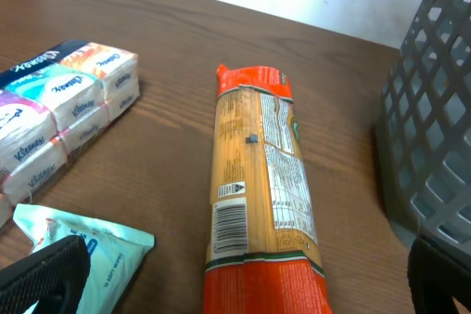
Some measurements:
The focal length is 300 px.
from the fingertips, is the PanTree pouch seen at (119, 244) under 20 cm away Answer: yes
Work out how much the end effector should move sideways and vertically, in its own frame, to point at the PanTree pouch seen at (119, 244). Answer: left: 7.1 cm, down: 6.8 cm
